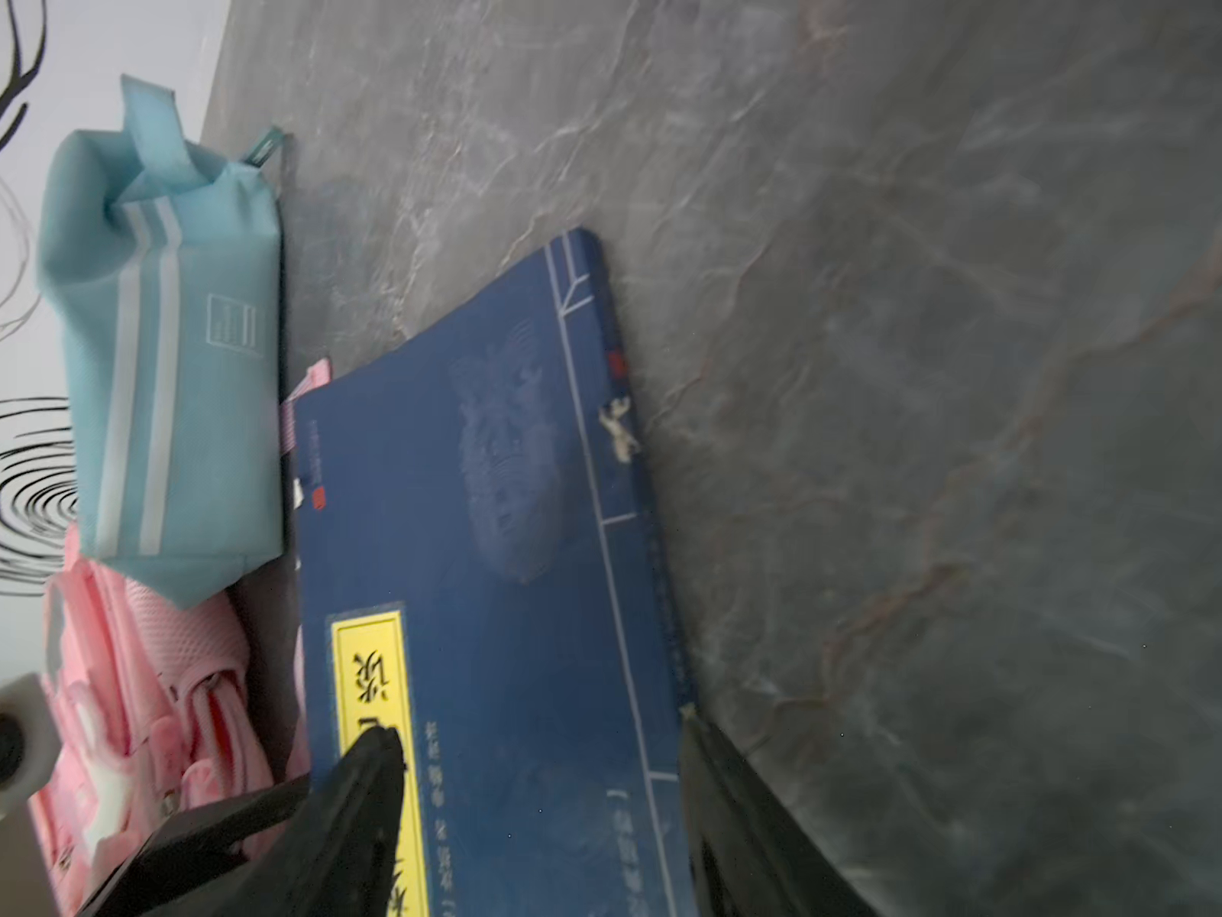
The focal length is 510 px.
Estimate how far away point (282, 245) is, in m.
0.28
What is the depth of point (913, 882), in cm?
8.1
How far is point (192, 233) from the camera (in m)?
0.26
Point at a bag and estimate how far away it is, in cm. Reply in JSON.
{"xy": [159, 224], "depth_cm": 24.9}
